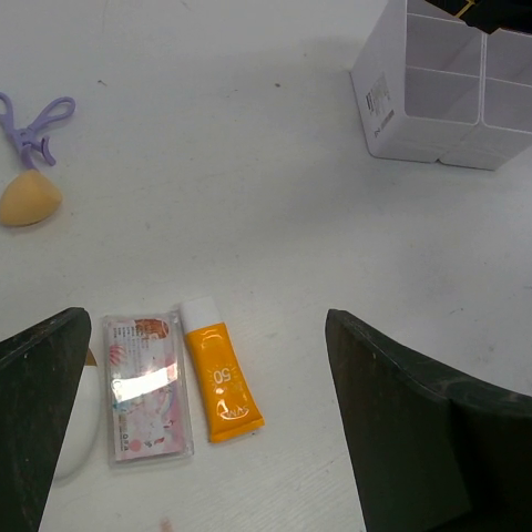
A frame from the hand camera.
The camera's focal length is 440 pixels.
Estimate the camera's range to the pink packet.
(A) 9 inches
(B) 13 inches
B
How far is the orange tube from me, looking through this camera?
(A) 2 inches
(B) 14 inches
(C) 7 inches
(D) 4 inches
B
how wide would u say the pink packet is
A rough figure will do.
2 inches
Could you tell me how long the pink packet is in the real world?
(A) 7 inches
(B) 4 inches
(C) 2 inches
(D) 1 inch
B
